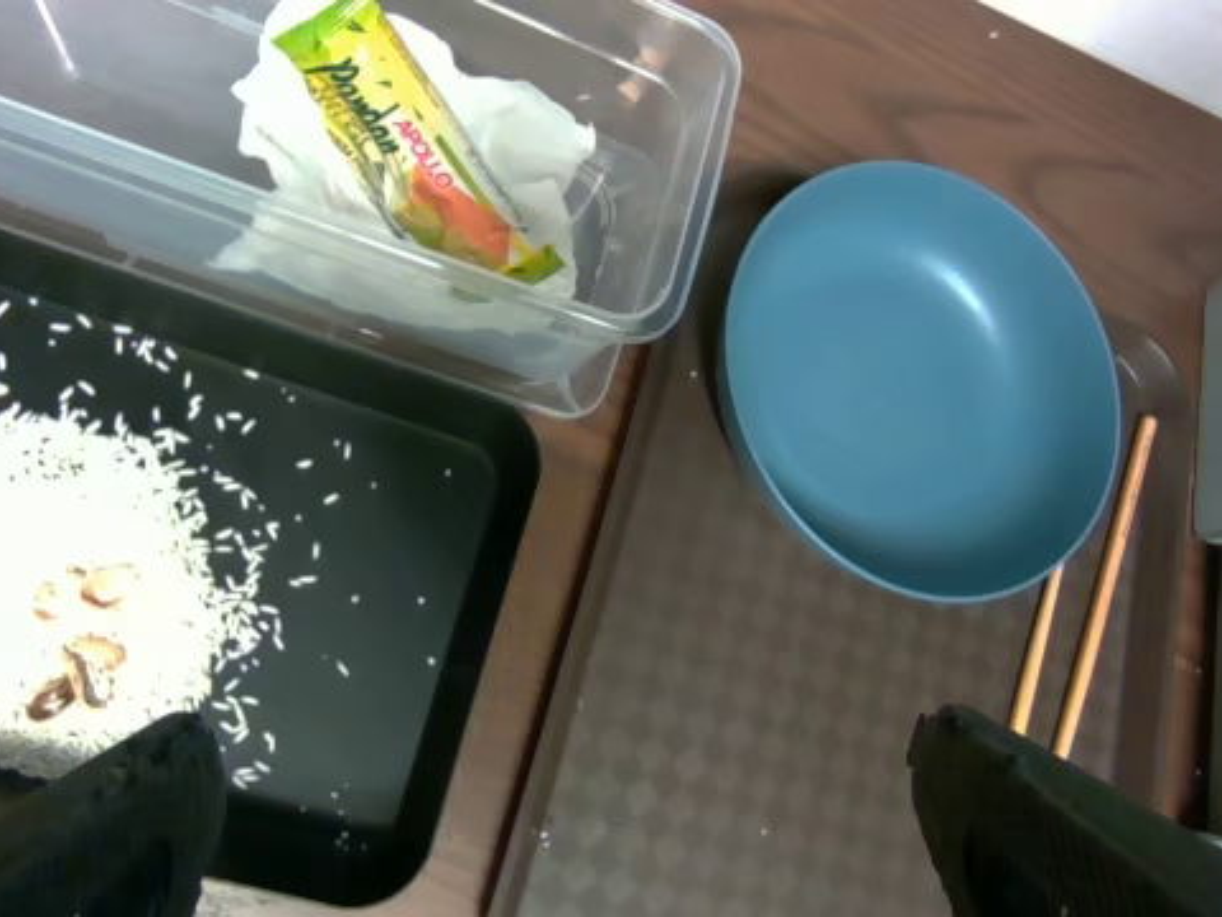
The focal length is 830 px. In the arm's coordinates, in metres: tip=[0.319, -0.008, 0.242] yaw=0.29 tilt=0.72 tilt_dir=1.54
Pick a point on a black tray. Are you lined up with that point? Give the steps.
Black tray: pixel (332, 826)
Where the gripper would land, going straight down: (391, 675)
Error right in the picture ≈ -0.020 m
Error up in the picture ≈ -0.056 m
Picture right, in the arm's axes = (cos(yaw), sin(yaw)) = (cos(0.29), sin(0.29)) = (0.958, 0.286)
Picture up, in the arm's axes = (-sin(yaw), cos(yaw)) = (-0.286, 0.958)
Move = error right × picture right + error up × picture up = -0.020 × (0.958, 0.286) + (-0.056) × (-0.286, 0.958) = (-0.003, -0.059) m
New position = tip + move = (0.319, -0.008) + (-0.003, -0.059) = (0.316, -0.067) m
Distance to move = √((-0.003)² + (-0.059)²) = 0.059 m
Lined up (within 0.02 m)? 0.059 ≥ 0.02, so no
